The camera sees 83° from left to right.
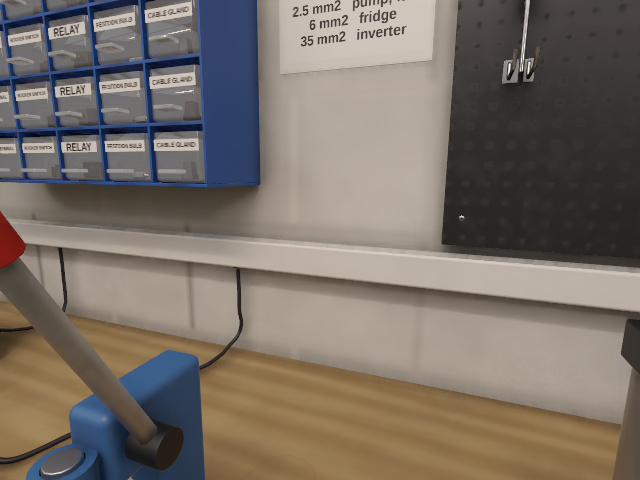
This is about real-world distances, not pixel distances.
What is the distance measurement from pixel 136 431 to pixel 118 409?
26mm

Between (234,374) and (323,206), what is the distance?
0.326 m

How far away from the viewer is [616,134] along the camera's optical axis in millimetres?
441

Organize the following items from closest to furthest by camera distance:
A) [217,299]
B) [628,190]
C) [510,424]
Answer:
[628,190], [510,424], [217,299]

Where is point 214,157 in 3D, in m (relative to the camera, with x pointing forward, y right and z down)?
(0.516, -0.150, -0.117)

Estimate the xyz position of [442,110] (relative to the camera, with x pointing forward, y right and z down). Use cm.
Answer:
(52.3, 17.6, -18.6)

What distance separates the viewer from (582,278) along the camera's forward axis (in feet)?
1.517

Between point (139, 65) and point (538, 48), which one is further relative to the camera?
point (139, 65)

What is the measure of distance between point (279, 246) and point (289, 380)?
0.737 feet

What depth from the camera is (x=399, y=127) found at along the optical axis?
0.548 metres

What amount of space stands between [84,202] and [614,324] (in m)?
0.991

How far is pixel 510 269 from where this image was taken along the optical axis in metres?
0.490

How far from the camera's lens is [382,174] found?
56.8 centimetres

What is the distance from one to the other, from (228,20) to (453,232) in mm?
446

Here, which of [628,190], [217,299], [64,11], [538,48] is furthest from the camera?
[217,299]

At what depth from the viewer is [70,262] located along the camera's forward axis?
2.796 ft

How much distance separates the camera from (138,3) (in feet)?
1.628

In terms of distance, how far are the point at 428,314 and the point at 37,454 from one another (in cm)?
55.4

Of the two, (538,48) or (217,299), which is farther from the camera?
(217,299)

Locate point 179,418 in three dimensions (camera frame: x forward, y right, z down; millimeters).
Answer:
(306, -118, 150)

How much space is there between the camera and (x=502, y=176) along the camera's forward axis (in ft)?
1.611

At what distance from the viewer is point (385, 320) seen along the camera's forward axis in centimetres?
60.5

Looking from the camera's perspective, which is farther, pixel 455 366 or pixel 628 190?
pixel 455 366
